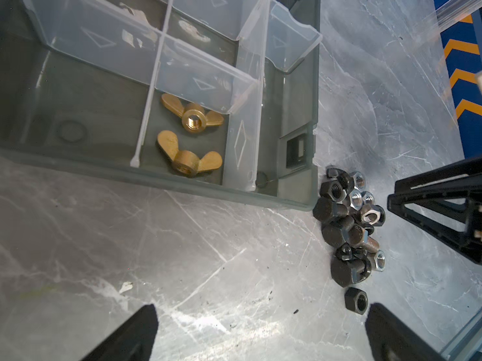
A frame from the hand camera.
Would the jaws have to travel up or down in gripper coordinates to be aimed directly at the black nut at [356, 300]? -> Down.
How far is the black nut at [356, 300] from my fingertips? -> 19.2 cm.
